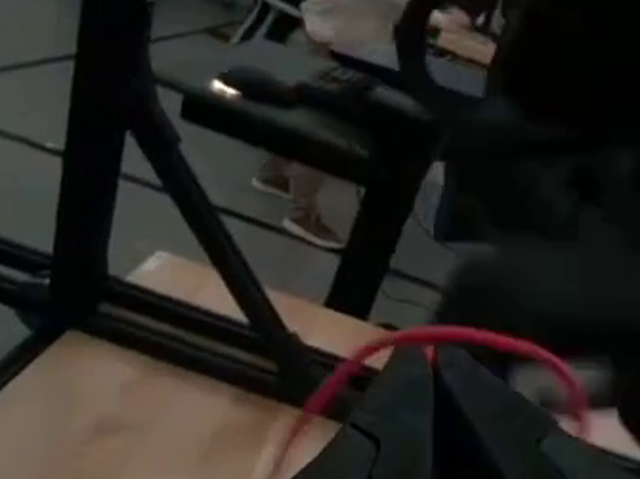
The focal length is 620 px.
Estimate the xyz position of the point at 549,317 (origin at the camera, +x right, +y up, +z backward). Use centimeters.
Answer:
(4.5, -1.5, -11.9)

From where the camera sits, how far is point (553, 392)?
12.6 centimetres

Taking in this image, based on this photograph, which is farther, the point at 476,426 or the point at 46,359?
the point at 46,359

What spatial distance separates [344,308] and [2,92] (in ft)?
9.129

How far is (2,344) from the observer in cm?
53.3

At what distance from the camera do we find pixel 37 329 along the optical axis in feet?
1.827

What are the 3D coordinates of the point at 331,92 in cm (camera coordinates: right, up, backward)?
(2.0, 22.6, -97.0)

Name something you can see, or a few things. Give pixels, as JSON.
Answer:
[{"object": "cord", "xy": [421, 338]}]

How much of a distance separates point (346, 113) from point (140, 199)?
178.6 cm

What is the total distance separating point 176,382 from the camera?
54.8cm

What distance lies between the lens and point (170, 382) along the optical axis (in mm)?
546

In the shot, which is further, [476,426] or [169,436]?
[169,436]

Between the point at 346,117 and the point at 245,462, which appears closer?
the point at 245,462

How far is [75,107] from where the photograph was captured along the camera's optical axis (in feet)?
1.628

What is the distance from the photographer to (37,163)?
2.591 meters

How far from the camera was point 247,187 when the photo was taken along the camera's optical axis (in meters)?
3.043

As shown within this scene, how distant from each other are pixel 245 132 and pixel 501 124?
73.8cm

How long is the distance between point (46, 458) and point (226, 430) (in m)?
0.134
